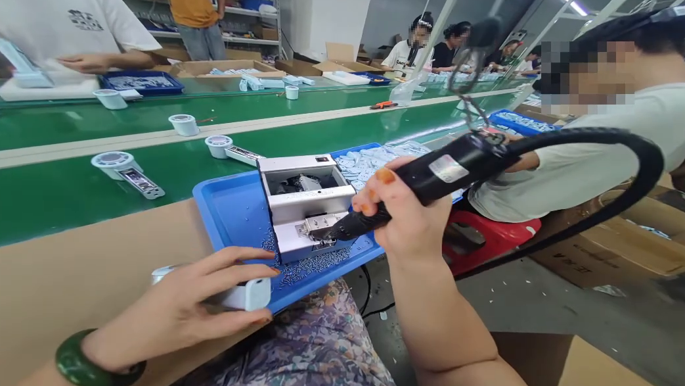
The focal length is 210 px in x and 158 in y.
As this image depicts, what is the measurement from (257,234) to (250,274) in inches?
6.93

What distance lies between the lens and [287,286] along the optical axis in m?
0.321

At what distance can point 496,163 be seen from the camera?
0.396 ft

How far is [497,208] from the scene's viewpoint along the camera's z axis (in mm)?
825

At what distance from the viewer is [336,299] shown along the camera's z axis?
45.2 cm

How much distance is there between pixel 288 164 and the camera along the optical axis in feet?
1.058

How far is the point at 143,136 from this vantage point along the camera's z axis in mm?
508

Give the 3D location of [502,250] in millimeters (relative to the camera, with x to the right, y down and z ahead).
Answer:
(688, 323, 906)

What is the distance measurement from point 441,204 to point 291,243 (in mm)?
215

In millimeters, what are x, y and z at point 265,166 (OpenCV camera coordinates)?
(-116, -52, 313)

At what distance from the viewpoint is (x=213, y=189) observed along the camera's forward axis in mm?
425

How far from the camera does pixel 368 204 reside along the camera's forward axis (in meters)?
0.181

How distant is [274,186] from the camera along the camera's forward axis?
344mm

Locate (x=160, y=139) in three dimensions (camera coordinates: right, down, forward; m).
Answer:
(-0.453, -0.175, 0.513)
